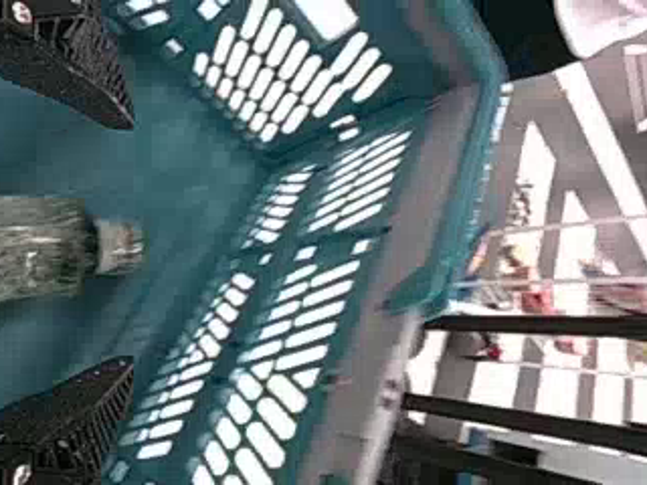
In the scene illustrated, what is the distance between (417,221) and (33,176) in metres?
0.273

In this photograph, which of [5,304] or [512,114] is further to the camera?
[512,114]

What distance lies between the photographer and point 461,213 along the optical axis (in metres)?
0.229

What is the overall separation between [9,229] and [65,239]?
31mm

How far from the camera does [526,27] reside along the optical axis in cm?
110.2

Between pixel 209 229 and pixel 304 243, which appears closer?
pixel 304 243

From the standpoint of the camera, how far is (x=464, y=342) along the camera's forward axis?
7.439 ft

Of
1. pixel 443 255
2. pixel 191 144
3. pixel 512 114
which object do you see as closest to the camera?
pixel 443 255

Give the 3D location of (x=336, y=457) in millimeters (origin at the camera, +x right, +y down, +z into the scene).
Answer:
(5, 90, 183)

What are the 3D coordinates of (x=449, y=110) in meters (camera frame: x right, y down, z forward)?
(0.080, -0.084, 0.281)

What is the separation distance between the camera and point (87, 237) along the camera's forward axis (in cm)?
27.9

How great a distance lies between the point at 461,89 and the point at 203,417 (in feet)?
0.860

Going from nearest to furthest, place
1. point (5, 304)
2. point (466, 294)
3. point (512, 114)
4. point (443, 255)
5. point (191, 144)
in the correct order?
point (443, 255) → point (5, 304) → point (191, 144) → point (466, 294) → point (512, 114)

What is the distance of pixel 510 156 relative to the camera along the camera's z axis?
9.864ft

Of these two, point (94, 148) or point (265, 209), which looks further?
point (265, 209)

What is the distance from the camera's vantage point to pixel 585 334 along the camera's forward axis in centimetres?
134.8

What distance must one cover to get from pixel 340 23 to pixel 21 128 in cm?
39.3

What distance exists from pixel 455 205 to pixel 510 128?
3.178 meters

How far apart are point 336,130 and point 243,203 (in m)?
0.120

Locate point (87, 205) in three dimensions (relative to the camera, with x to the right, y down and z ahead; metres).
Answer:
(-0.182, -0.029, 0.333)

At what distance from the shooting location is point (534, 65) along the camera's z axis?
119.0cm

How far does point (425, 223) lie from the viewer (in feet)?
0.768

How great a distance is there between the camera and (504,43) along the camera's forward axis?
1169 mm
